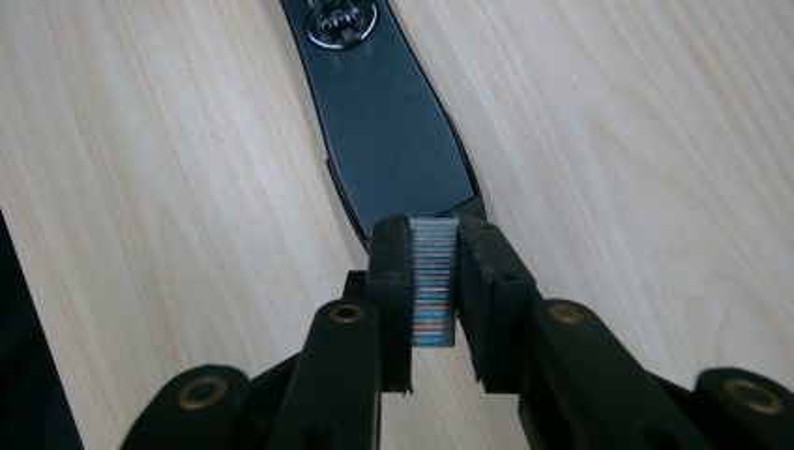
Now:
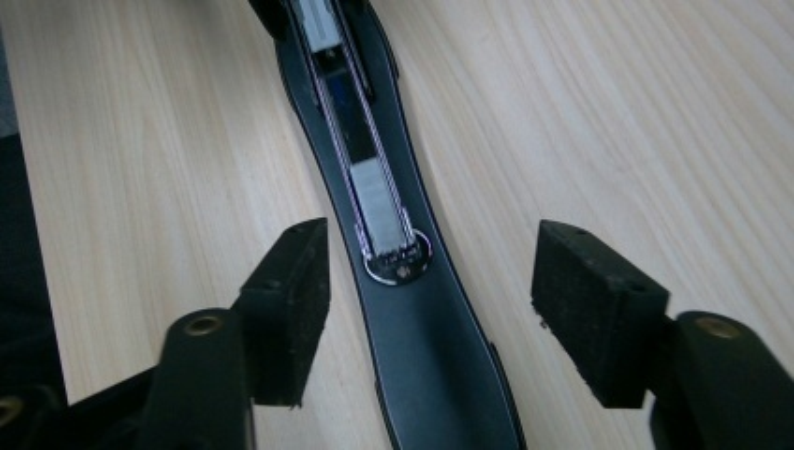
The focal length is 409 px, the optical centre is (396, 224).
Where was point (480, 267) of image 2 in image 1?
[430, 45]
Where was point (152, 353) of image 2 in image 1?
[91, 160]
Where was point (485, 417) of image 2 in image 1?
[438, 170]
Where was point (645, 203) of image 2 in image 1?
out of view
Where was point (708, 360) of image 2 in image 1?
on the gripper
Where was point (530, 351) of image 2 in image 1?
[483, 122]
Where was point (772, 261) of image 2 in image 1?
[717, 20]
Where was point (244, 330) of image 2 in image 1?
on the gripper
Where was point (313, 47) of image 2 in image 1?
out of view
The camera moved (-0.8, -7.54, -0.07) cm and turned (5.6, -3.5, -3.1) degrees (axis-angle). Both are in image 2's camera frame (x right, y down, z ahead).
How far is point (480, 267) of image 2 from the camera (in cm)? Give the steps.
In image 1: (430, 45)
Lens distortion: small
Without the rotation = (430, 45) rotated by (-5.6, 3.5, 3.1) degrees = (462, 92)
Disparity in y = 92 - 267 = -175 px
Pixels from centre = 92 - 224 = -132 px
Depth = (focal length × move down - pixels from centre × move ahead) / disparity = (409 × (-7.54) - (-132) × (-0.07)) / (-175) = (-3083.86 - 9.24) / (-175) = -3093.1 / (-175) = 17.7 cm
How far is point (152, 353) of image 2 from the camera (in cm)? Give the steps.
In image 1: (91, 160)
Lens distortion: small
Without the rotation = (91, 160) rotated by (-5.6, 3.5, 3.1) degrees = (134, 187)
Disparity in y = 187 - 353 = -166 px
Pixels from centre = 187 - 224 = -37 px
Depth = (focal length × move down - pixels from centre × move ahead) / disparity = (409 × (-7.54) - (-37) × (-0.07)) / (-166) = (-3083.86 - 2.59) / (-166) = -3086.45 / (-166) = 18.6 cm
